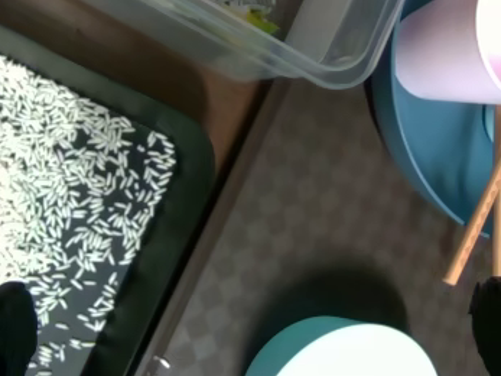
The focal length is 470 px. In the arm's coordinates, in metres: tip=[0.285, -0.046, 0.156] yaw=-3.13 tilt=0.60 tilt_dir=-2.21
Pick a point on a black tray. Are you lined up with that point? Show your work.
Black tray: pixel (107, 370)
Spot straight below the gripper: (129, 206)
Offset right in the picture ~ -0.012 m
Offset up in the picture ~ -0.083 m
Picture right, in the arm's axes = (cos(yaw), sin(yaw)) = (cos(-3.13), sin(-3.13)) = (-1.000, -0.012)
Picture up, in the arm's axes = (-sin(yaw), cos(yaw)) = (0.012, -1.000)
Move = offset right * picture right + offset up * picture up = -0.012 * (-1.000, -0.012) + (-0.083) * (0.012, -1.000) = (0.011, 0.083) m
New position = tip + move = (0.285, -0.046) + (0.011, 0.083) = (0.296, 0.037) m
Length of the move = sqrt(0.011**2 + 0.083**2) = 0.084 m
Lined up (within 0.02 m)? 0.084 >= 0.02, so no
